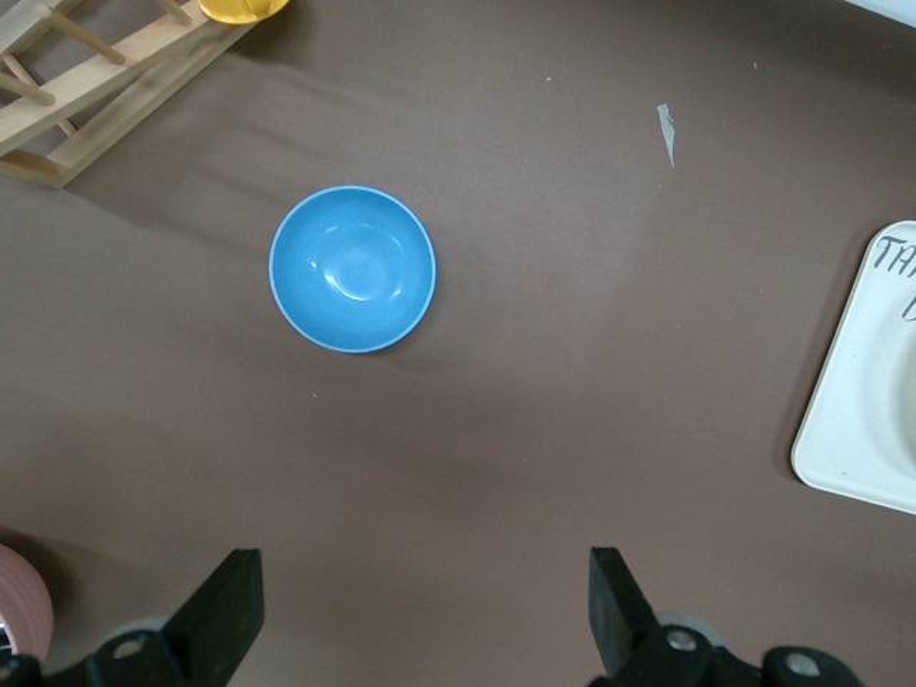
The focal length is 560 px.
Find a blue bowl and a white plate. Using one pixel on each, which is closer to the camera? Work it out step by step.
Blue bowl: at (351, 254), depth: about 48.1 cm
White plate: at (853, 450), depth: about 53.8 cm
Comparison: 48.1 < 53.8
Closer to the camera: blue bowl
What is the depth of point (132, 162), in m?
0.480
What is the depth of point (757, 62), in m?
0.485
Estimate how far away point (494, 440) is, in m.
0.527
